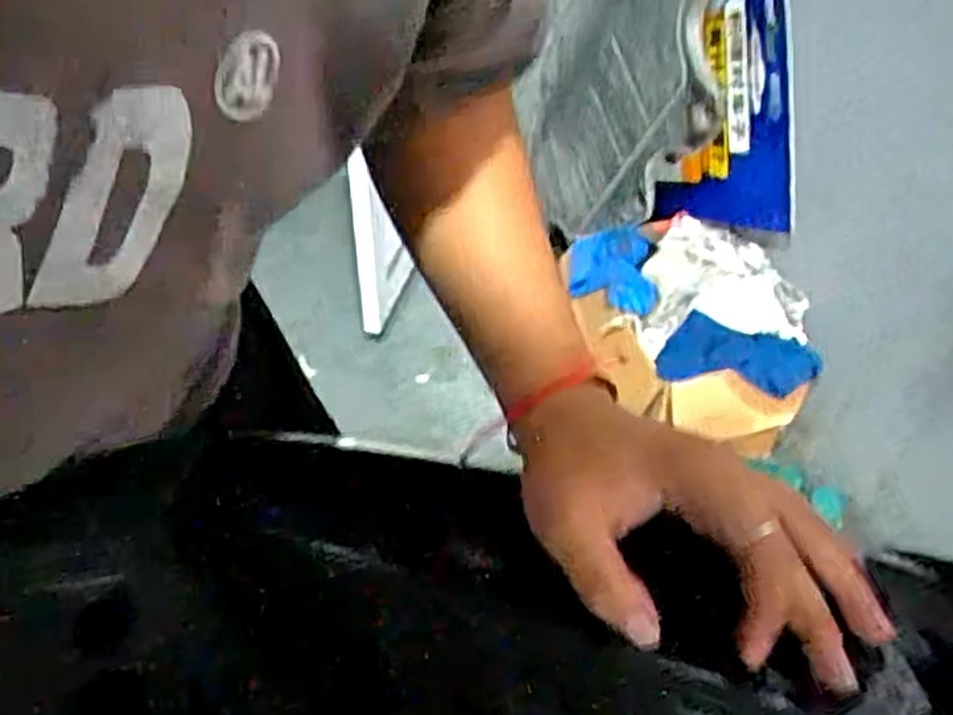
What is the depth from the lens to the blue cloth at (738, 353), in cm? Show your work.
Edges: (665, 343), (821, 367)
Physical span across the view ≈ 23.1 cm
Apparent span = √((821 - 665)² + (367 - 343)²) = 158 px
Focal length ≈ 870 px
Distance = focal length · physical span / apparent span = 870 · 23.1 / 158 = 127.2 cm
